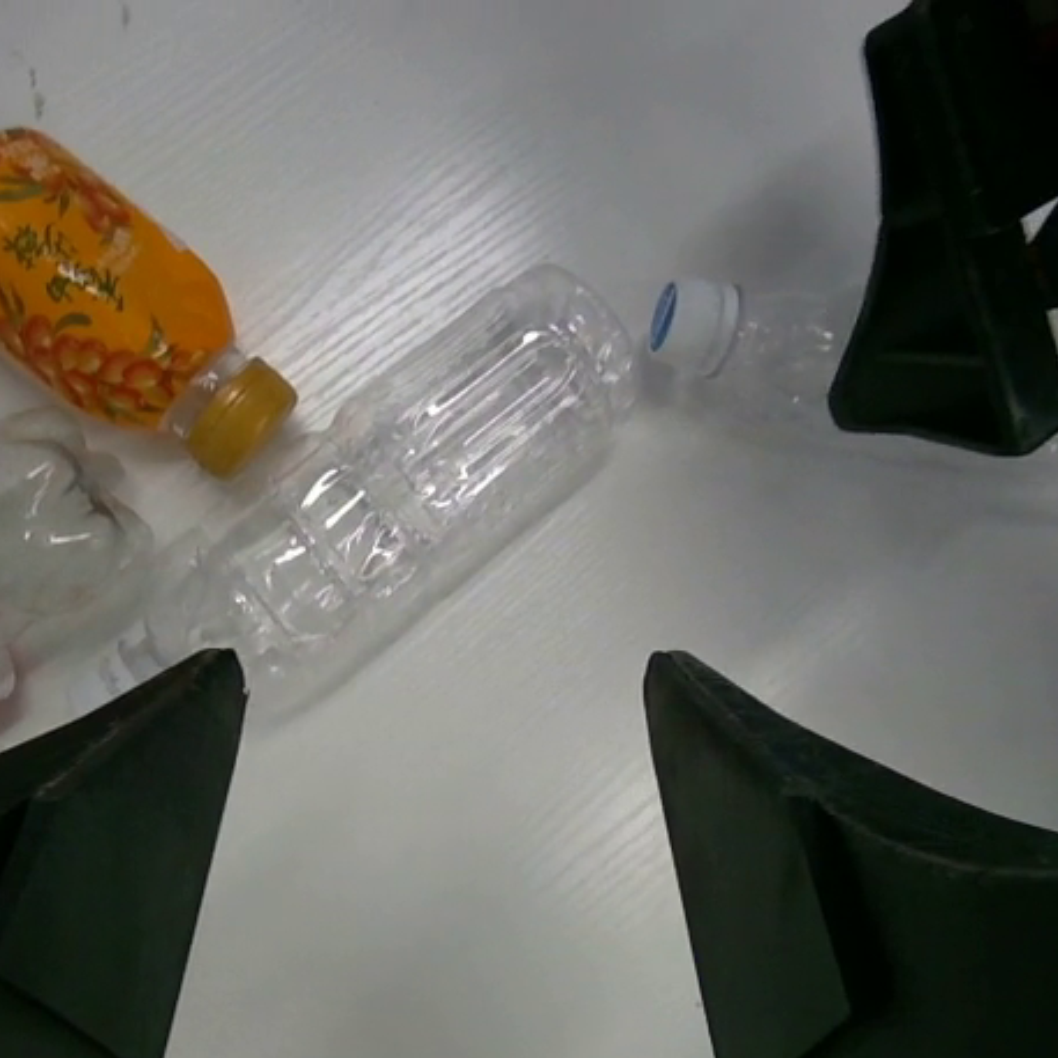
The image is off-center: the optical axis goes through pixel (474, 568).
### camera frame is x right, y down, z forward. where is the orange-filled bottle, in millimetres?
(-130, -94, 258)

